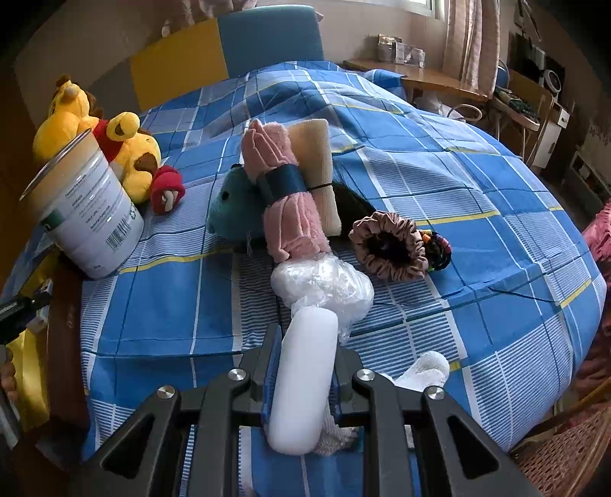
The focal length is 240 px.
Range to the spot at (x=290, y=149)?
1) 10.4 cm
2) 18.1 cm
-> 2
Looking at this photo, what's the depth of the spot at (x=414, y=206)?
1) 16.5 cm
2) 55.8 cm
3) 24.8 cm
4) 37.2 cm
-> 3
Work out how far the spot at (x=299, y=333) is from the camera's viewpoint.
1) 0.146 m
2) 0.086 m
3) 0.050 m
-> 2
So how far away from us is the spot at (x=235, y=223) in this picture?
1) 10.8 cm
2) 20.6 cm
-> 2
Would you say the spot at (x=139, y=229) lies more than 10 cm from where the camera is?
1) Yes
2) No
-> 1
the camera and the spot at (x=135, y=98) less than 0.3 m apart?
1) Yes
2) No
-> 2
